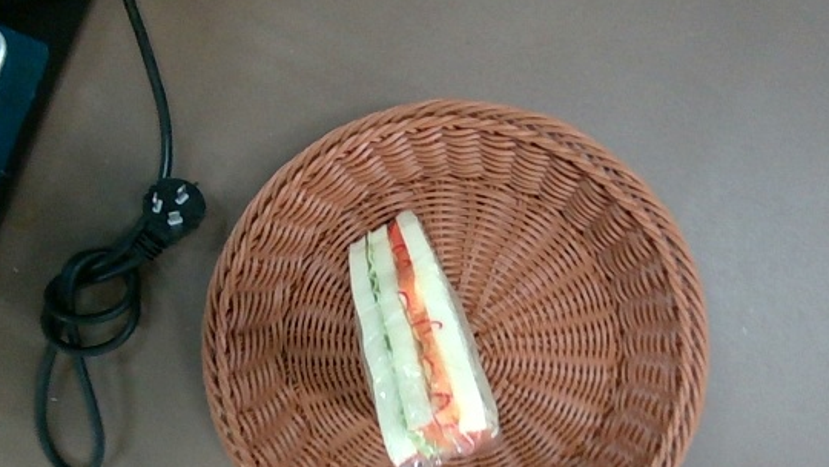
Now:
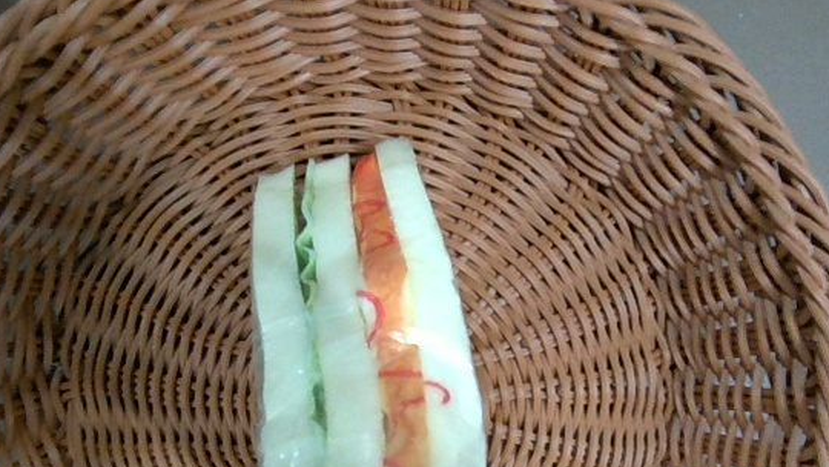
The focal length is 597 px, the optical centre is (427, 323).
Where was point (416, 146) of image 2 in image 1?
[431, 209]
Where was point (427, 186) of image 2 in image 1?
[443, 227]
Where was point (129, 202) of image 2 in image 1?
[299, 283]
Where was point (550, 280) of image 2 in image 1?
[523, 254]
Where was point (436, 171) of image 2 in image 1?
[446, 217]
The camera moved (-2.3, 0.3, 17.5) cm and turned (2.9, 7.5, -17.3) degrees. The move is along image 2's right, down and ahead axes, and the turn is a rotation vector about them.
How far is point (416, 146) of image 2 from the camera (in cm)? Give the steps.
In image 1: (431, 209)
Lens distortion: small
Without the rotation = (431, 209) rotated by (-2.9, -7.5, 17.3) degrees = (383, 234)
Disparity in y = 234 - 146 = 88 px
Pixels from centre = 234 - 323 = -89 px
Depth = (focal length × move down - pixels from centre × move ahead) / disparity = (597 × 0.3 - (-89) × 17.5) / 88 = (179.1 - (-1557.5)) / 88 = 1736.6 / 88 = 19.7 cm
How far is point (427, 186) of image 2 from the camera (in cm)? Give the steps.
In image 1: (443, 227)
Lens distortion: small
Without the rotation = (443, 227) rotated by (-2.9, -7.5, 17.3) degrees = (389, 255)
Disparity in y = 255 - 186 = 69 px
Pixels from centre = 255 - 323 = -68 px
Depth = (focal length × move down - pixels from centre × move ahead) / disparity = (597 × 0.3 - (-68) × 17.5) / 69 = (179.1 - (-1190)) / 69 = 1369.1 / 69 = 19.8 cm
